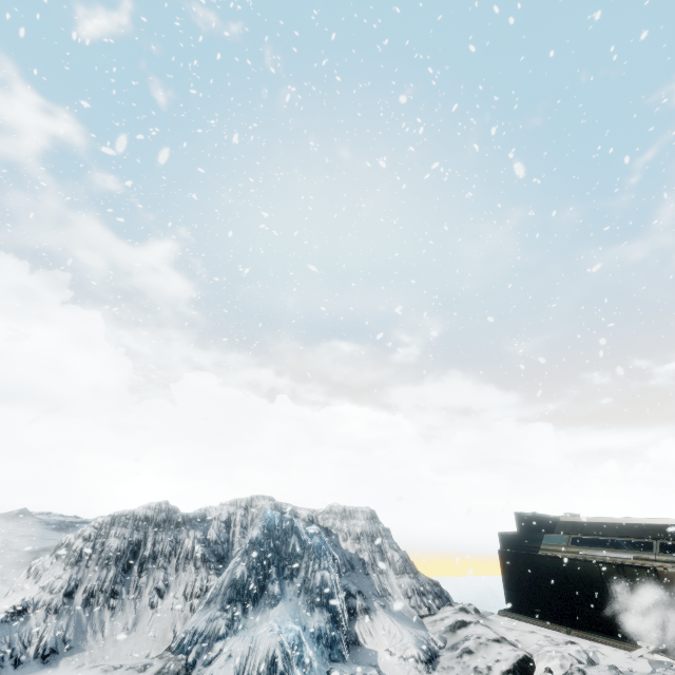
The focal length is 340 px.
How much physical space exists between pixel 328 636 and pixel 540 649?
8.16m

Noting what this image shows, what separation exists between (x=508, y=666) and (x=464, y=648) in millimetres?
1810

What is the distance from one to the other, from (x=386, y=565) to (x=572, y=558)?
928 cm

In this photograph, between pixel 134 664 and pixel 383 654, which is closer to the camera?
pixel 134 664

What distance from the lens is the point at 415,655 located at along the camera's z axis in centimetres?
1284

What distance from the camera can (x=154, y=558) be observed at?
643 inches

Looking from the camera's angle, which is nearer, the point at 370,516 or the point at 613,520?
the point at 613,520

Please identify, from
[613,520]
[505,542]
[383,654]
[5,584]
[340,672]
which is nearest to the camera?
[340,672]

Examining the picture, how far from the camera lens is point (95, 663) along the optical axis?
11789 mm

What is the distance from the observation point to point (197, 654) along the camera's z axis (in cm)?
1184

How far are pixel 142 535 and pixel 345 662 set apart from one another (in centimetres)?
1110

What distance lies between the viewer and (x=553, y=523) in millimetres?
19578

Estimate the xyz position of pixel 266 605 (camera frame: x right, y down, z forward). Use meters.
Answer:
(-3.00, 11.31, 14.23)

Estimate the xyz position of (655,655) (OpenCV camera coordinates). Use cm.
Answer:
(1148, 1148, 1219)

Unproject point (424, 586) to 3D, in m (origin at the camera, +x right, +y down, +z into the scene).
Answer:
(4.83, 13.83, 18.72)

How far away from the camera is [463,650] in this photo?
13.1m

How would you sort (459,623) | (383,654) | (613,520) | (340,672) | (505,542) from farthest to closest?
1. (505,542)
2. (613,520)
3. (459,623)
4. (383,654)
5. (340,672)

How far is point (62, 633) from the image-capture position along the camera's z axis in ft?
40.8

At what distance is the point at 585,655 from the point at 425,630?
6.47 metres

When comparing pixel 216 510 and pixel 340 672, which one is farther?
pixel 216 510

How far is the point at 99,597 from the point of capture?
553 inches

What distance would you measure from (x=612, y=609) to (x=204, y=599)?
17578mm

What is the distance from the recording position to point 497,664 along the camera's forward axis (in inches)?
475
